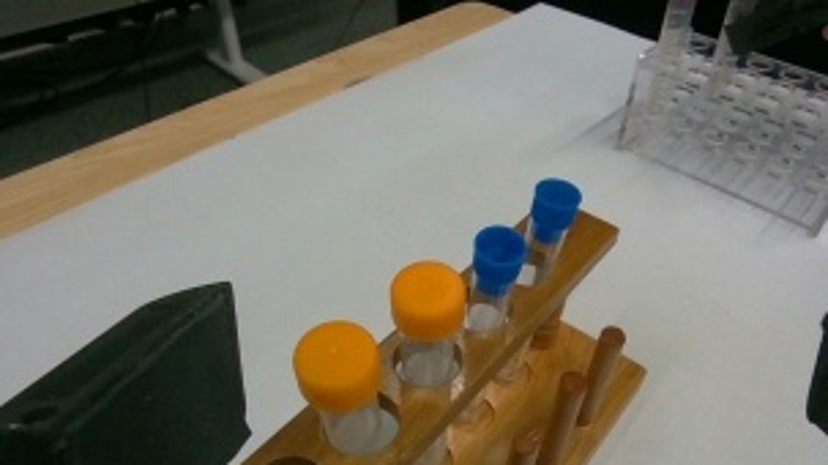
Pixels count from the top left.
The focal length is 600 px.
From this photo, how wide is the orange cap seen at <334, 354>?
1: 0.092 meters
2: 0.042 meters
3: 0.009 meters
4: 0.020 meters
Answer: 4: 0.020 meters
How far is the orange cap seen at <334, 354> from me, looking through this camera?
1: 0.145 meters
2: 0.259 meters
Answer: 1: 0.145 meters
